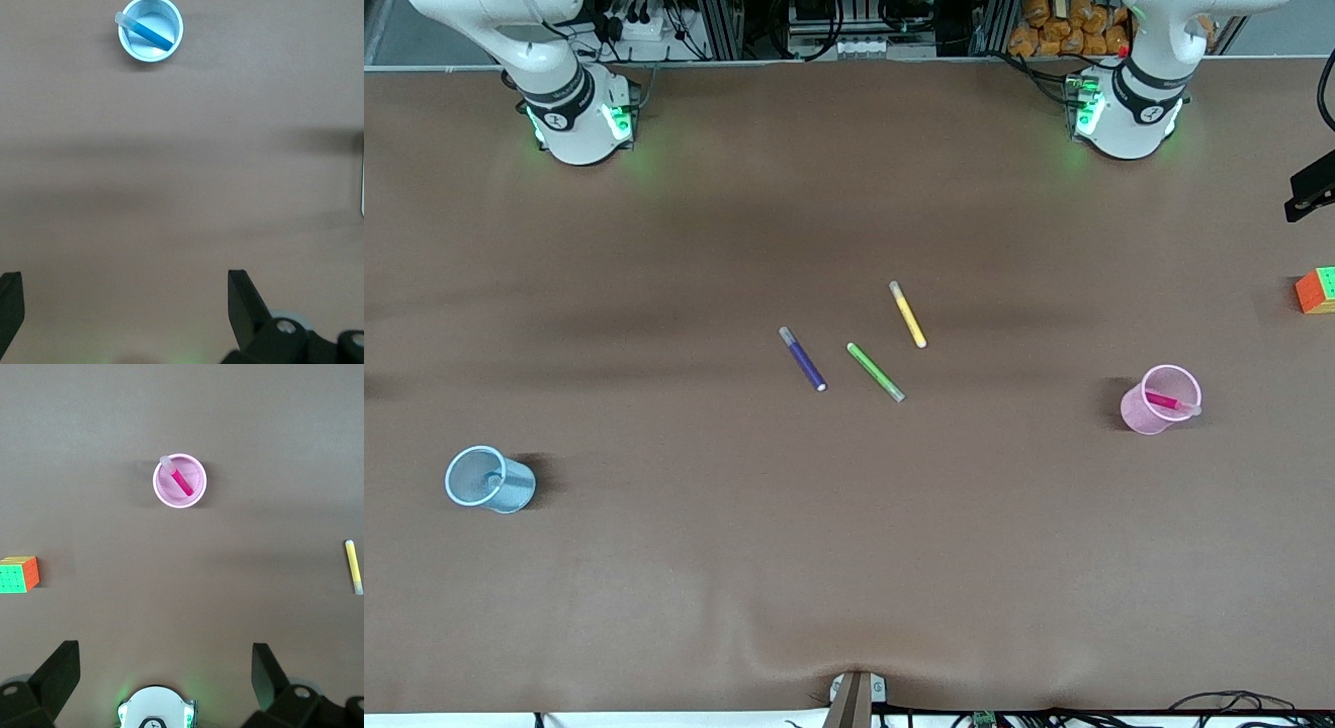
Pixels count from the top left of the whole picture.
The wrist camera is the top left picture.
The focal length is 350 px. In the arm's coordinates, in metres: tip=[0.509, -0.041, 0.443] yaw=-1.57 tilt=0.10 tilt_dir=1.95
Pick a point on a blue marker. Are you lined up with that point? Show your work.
Blue marker: pixel (150, 32)
Going straight down, the gripper lands at: (163, 144)
Gap right in the picture ≈ -0.015 m
Gap up in the picture ≈ 0.178 m
Picture right, in the arm's axes = (cos(yaw), sin(yaw)) = (cos(-1.57), sin(-1.57)) = (0.001, -1.000)
Picture up, in the arm's axes = (-sin(yaw), cos(yaw)) = (1.000, 0.001)
Move = gap right × picture right + gap up × picture up = -0.015 × (0.001, -1.000) + 0.178 × (1.000, 0.001) = (0.178, 0.015) m
Target = tip + move = (0.509, -0.041) + (0.178, 0.015) = (0.687, -0.026) m
Distance to move = √(0.178² + 0.015²) = 0.179 m
Lined up (within 0.02 m)? 0.179 ≥ 0.02, so no
